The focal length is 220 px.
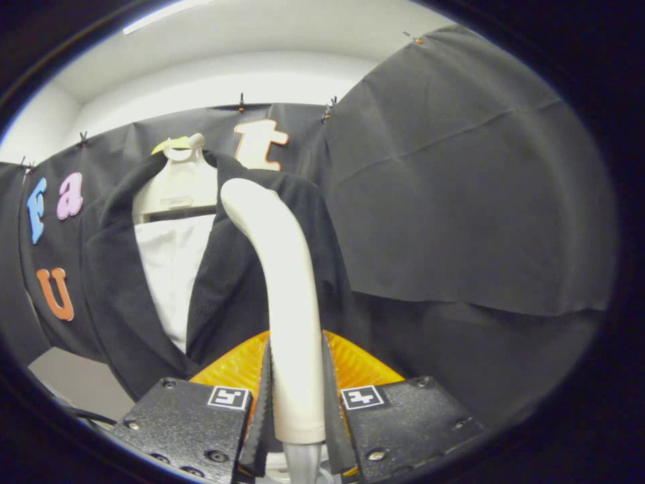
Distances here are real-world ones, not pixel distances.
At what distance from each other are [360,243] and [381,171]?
241mm

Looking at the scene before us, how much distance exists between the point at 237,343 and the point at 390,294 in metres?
0.394

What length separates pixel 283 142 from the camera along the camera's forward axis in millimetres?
736

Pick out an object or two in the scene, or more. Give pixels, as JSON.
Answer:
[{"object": "white ceiling", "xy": [281, 27]}, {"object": "strip light", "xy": [166, 15]}]

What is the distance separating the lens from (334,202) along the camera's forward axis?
0.751 metres

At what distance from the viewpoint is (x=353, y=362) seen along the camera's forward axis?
96 millimetres

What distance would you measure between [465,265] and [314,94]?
0.979m

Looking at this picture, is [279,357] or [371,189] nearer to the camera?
[279,357]

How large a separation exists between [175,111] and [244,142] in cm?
38.0

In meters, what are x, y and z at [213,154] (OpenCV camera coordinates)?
(-0.151, -0.145, 0.254)

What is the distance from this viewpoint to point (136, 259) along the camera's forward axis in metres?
0.191

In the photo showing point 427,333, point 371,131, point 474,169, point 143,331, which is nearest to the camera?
point 143,331

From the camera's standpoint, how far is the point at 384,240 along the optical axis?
1.733 feet

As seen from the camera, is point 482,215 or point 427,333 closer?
point 482,215

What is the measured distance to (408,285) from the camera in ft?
1.490

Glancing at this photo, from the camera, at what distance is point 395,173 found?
0.474 meters

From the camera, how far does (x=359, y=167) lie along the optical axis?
0.604 metres

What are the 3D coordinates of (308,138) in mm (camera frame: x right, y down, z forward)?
(-48, -479, 782)
